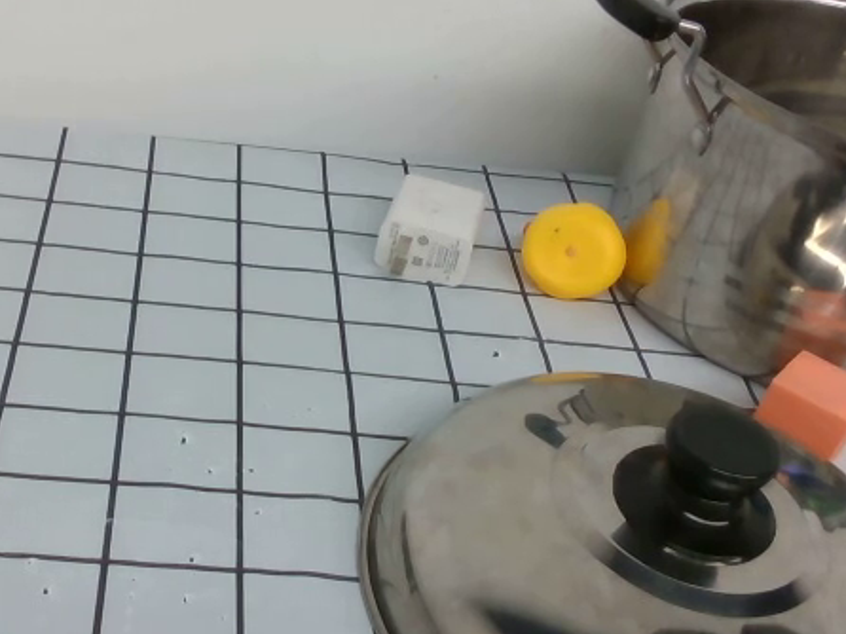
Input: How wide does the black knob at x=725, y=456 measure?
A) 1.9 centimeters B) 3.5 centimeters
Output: B)
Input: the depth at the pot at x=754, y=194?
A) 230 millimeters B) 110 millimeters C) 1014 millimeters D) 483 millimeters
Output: D)
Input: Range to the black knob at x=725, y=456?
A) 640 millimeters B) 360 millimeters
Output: B)
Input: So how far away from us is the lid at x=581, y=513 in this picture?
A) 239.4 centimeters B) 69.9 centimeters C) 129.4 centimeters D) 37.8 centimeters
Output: D)
